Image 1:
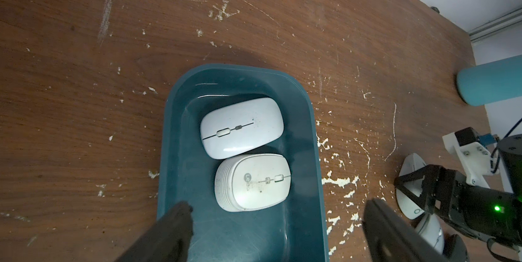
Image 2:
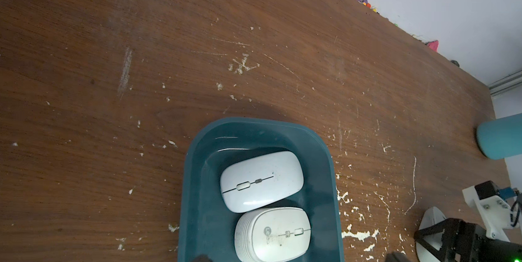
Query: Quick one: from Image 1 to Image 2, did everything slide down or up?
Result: Down.
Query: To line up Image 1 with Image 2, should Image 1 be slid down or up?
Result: Down.
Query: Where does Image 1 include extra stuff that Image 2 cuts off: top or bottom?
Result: Bottom.
